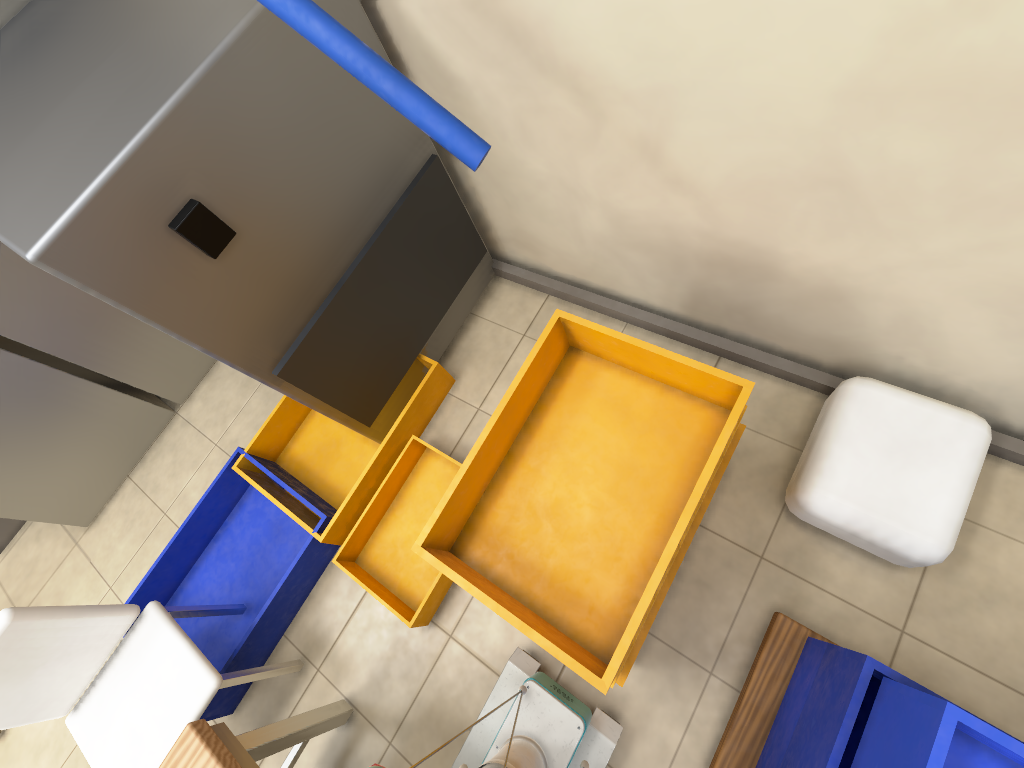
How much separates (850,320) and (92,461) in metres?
3.72

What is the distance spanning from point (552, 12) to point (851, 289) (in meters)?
1.20

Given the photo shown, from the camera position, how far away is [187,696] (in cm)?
166.0

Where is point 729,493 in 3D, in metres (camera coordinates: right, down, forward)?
(0.866, 0.436, 1.877)

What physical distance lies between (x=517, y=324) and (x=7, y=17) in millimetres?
2341

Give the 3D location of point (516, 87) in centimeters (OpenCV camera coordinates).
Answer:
(1.4, -93.4, 148.5)

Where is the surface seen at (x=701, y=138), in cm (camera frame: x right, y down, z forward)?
(52.0, -67.4, 129.4)

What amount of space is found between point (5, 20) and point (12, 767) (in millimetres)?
3343

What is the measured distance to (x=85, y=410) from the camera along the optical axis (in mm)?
2528

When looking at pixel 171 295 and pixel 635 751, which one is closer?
pixel 171 295

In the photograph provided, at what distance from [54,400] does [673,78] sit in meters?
3.11

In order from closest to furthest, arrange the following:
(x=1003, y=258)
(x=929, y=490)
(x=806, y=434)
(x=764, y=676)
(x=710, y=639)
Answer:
(x=1003, y=258), (x=929, y=490), (x=764, y=676), (x=710, y=639), (x=806, y=434)

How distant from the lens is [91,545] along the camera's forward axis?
271.3 centimetres

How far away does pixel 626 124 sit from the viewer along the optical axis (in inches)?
54.55

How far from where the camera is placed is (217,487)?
2373 mm

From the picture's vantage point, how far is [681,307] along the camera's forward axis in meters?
2.09

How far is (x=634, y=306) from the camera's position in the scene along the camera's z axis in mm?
2306

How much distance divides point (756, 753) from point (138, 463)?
3402mm

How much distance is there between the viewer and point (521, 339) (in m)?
2.43

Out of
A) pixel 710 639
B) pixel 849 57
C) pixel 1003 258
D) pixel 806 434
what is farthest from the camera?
pixel 806 434

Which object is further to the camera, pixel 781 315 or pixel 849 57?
pixel 781 315

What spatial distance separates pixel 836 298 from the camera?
1549 millimetres
